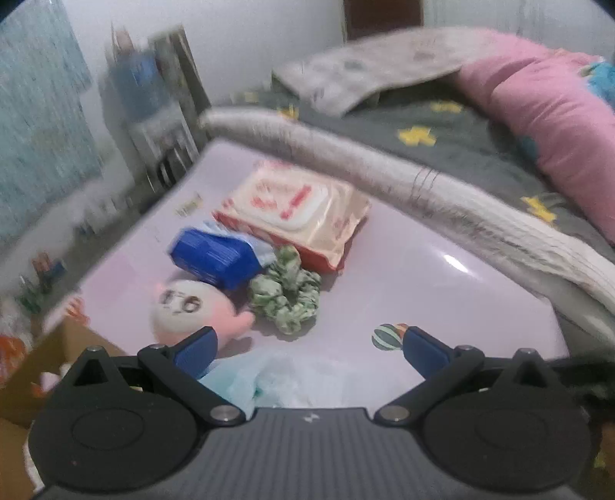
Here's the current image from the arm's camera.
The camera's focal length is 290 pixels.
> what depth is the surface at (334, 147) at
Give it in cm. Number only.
41.0
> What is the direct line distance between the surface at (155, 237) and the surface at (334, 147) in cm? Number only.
33.8
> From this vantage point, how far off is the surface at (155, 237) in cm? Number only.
45.5
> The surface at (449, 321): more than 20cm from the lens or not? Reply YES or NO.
YES
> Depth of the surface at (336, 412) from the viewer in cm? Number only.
6.3
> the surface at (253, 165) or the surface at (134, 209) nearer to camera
surface at (253, 165)
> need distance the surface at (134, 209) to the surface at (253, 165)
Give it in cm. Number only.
122.7
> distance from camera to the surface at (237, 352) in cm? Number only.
30.2
